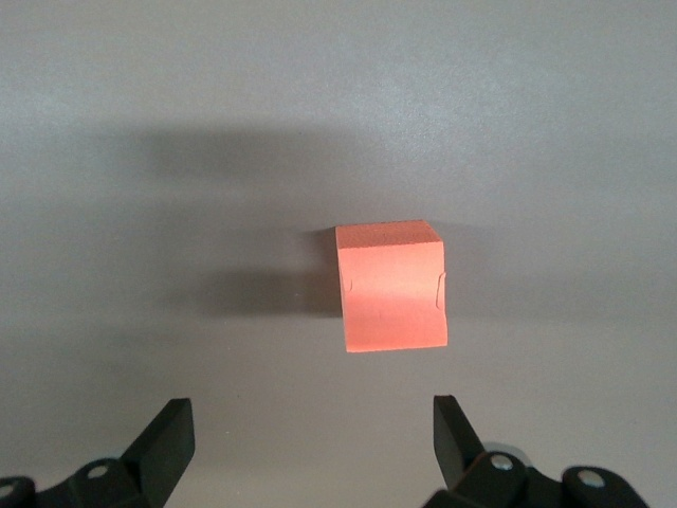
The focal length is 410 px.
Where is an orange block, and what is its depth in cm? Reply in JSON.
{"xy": [391, 261], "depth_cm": 22.2}
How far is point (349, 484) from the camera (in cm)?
34.5
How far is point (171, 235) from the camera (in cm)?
28.1
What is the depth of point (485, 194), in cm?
27.3
